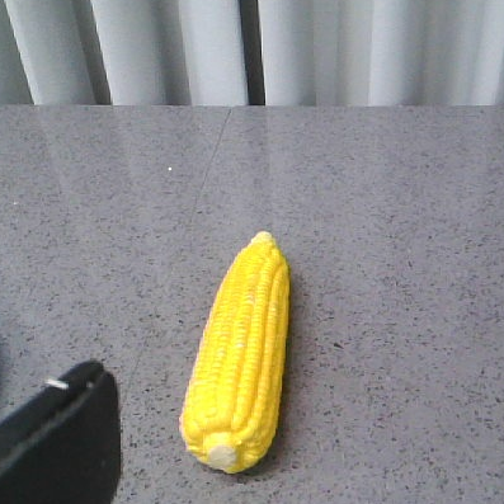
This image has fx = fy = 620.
Prompt: left or right for the corn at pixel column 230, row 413
Response: left

Prompt: remaining TCP advance to the corn?
Response: 0.153 meters

Prompt: Up or down, and how much, to bring the fingers in line with the corn in the wrist camera picture?
Response: 0.117 meters down

